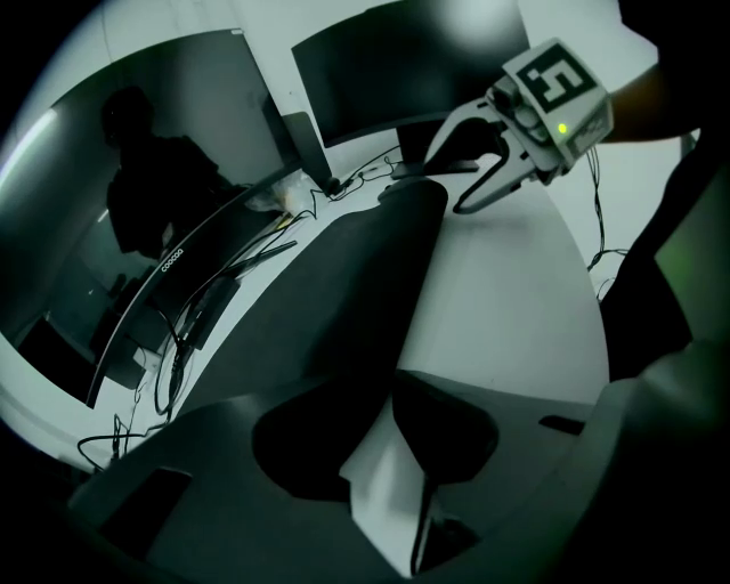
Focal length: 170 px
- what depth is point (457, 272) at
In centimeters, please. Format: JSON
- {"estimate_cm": 15.4}
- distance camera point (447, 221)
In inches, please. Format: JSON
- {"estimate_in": 8.2}
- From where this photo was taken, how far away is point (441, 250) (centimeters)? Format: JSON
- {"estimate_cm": 17.8}
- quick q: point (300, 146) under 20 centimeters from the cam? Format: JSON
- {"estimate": false}
